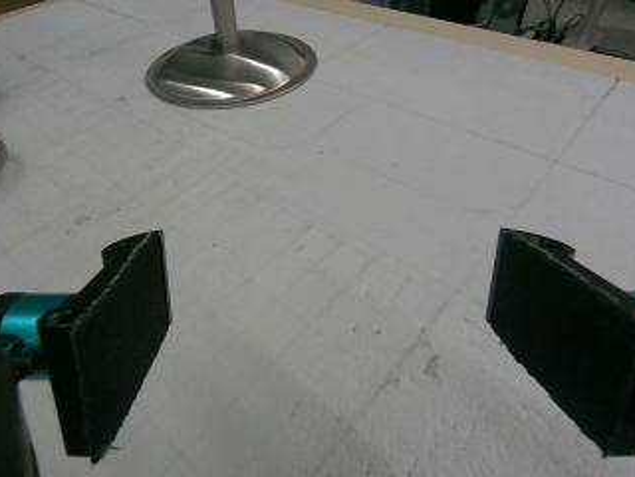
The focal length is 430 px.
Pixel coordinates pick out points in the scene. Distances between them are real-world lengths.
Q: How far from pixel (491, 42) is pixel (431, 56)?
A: ~6.2 cm
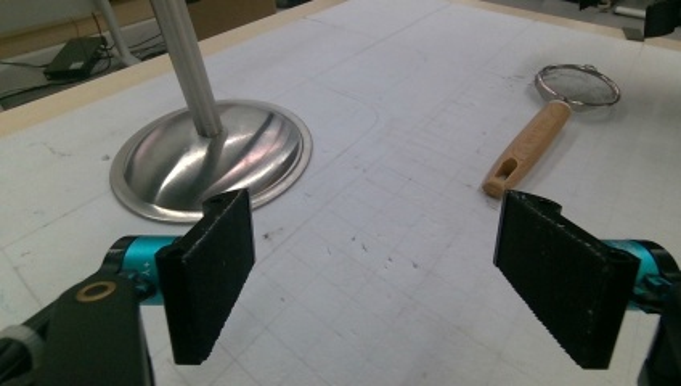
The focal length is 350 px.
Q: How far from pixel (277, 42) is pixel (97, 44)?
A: ~198.9 cm
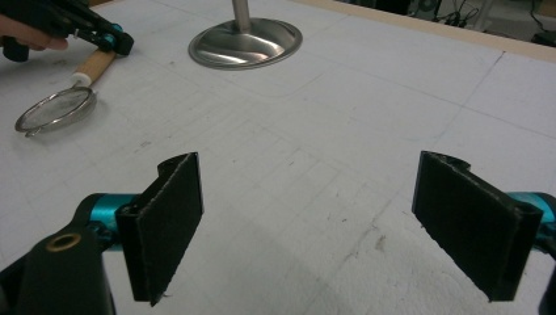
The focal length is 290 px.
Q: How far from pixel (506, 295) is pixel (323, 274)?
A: ~9.6 cm
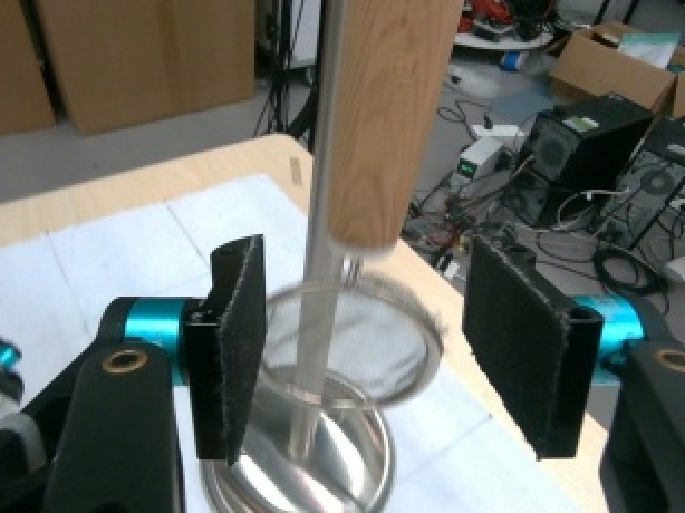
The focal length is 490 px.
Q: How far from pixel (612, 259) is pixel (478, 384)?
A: ~144.4 cm
